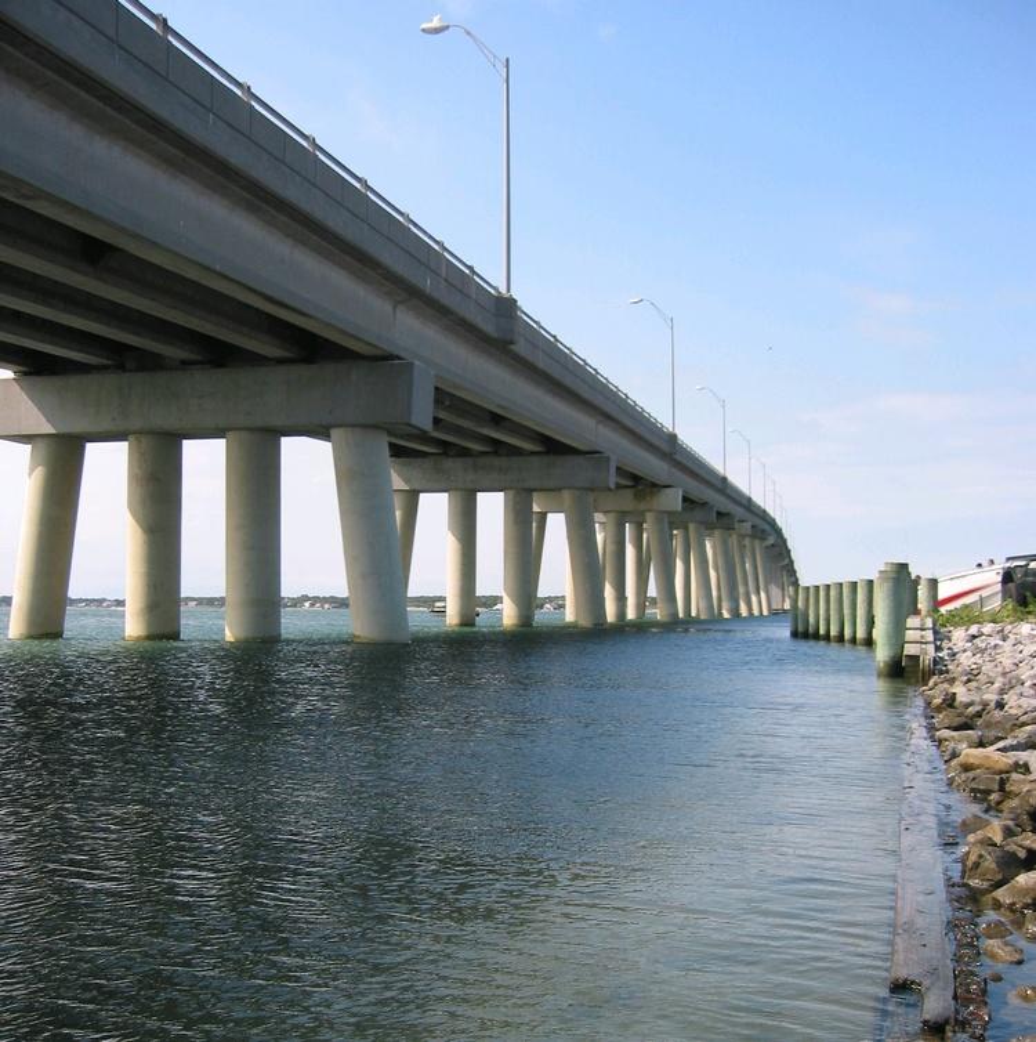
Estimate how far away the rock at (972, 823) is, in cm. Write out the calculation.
Endpoints: (960, 832), (988, 818)
Physical size ≈ 25.4 cm
Size in pixels = √((988 - 960)² + (832 - 818)²) = 31 px
Focal length ≈ 1380 px
Depth = focal length · physical size / size in pixels = 1380 · 25.4 / 31 = 1130.7 cm
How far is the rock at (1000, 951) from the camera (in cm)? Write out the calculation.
Endpoints: (982, 948), (1024, 955)
Physical size ≈ 24.1 cm
Size in pixels = √((1024 - 982)² + (955 - 948)²) = 43 px
Depth = focal length · physical size / size in pixels = 1380 · 24.1 / 43 = 773.4 cm
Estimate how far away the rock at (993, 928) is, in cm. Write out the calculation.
Endpoints: (978, 930), (1011, 930)
Physical size ≈ 19.6 cm
Size in pixels = 1011 - 978 = 33 px
Depth = focal length · physical size / size in pixels = 1380 · 19.6 / 33 = 819.6 cm
